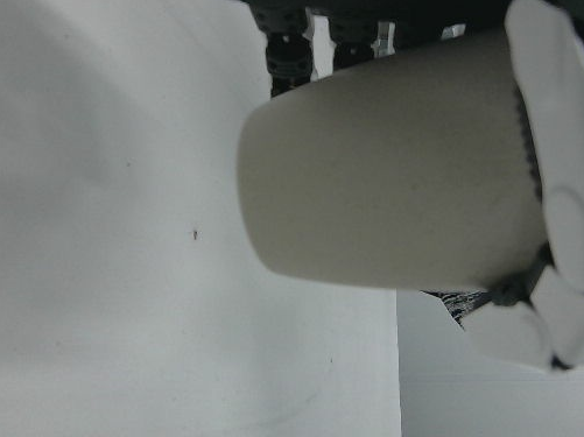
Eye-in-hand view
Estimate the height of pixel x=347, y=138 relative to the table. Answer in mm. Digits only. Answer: 155
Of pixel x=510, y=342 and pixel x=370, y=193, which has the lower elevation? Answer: pixel x=370, y=193
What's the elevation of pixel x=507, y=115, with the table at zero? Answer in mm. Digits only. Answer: 188
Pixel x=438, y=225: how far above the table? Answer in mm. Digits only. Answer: 173
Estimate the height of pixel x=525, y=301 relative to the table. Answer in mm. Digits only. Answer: 188
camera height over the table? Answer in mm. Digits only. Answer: 179
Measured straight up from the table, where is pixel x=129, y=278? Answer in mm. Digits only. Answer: 0
